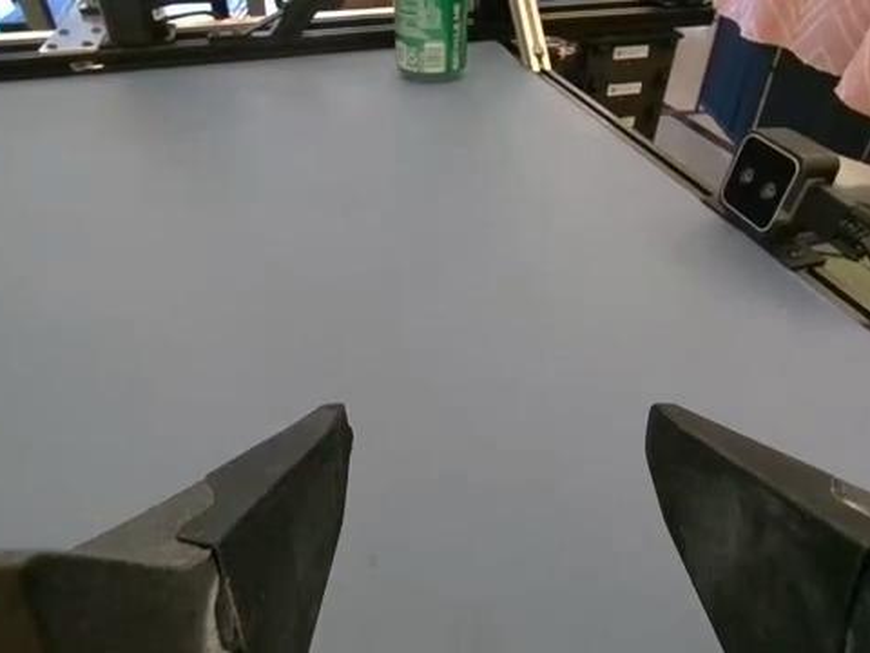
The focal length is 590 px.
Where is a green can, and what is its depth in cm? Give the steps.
Position in the image: (435, 35)
Edges: (396, 40), (466, 40)
Apparent size = 466 - 396 = 70 px
True size ≈ 6.3 cm
Depth = focal length × true size / apparent size = 590 × 6.3 / 70 = 53.1 cm
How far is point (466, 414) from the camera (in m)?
0.240
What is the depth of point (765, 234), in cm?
33.1
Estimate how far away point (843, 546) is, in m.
0.061
